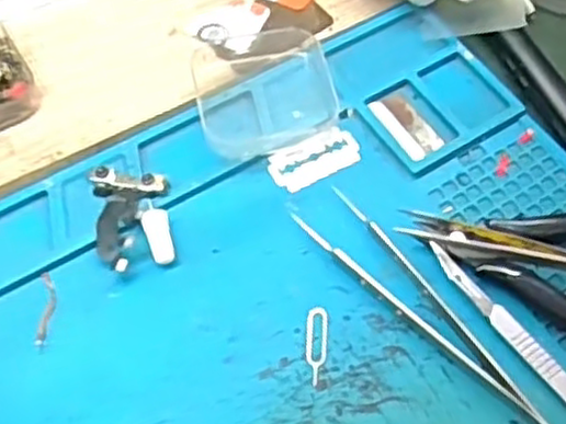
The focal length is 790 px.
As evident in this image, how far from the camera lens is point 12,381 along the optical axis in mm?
320

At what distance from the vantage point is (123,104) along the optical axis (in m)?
0.40

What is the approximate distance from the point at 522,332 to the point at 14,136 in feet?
0.81

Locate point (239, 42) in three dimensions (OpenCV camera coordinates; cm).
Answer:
(-2.1, -8.6, 41.0)

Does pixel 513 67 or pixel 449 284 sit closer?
pixel 449 284

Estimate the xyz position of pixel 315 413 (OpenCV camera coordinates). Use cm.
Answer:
(1.3, 7.8, 30.6)

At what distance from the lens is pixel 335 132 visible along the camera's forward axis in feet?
1.23

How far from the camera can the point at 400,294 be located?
33.0 centimetres

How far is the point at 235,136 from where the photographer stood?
37.1 centimetres

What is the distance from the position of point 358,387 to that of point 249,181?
4.25 inches

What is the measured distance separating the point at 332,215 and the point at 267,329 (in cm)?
5.9

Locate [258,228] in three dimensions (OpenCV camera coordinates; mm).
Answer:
(-10, 7, 350)

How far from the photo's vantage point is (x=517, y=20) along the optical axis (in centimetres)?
39.0

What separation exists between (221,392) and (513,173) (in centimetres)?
16.6

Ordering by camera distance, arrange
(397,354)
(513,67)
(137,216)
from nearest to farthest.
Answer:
(397,354) → (137,216) → (513,67)

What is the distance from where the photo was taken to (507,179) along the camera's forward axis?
0.36 m

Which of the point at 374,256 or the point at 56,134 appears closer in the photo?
the point at 374,256

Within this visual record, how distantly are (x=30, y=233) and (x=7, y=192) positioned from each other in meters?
0.03

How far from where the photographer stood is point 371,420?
0.30 m

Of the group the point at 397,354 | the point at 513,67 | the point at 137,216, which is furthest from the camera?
the point at 513,67

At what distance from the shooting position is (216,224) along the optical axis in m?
0.35

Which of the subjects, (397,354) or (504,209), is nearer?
(397,354)

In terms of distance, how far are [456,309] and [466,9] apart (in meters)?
0.17
